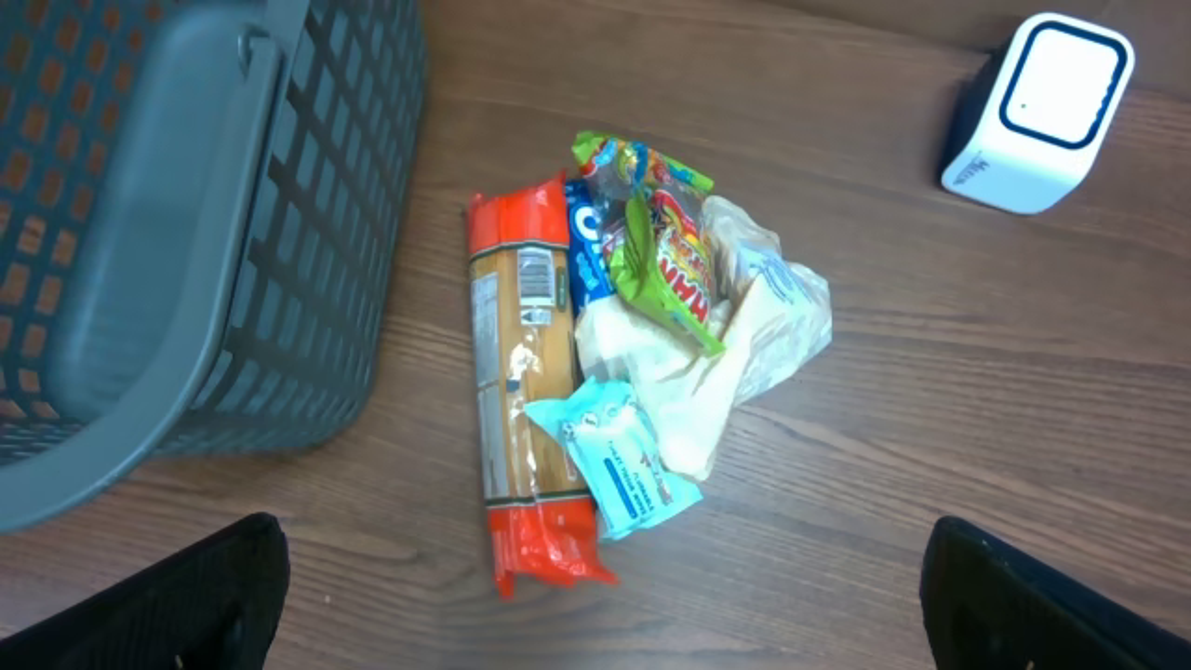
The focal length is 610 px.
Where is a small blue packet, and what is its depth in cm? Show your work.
Position in the image: (598, 421)
Edges: (577, 392), (657, 524)
Size in the image = sqrt((657 - 577)**2 + (524 - 392)**2) = 154 px
True size ~ 10.4 cm
Depth = focal length * true size / size in the image = 610 * 10.4 / 154 = 41.2 cm
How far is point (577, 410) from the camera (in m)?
0.40
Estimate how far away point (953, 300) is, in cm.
48.9
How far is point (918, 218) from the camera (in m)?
0.51
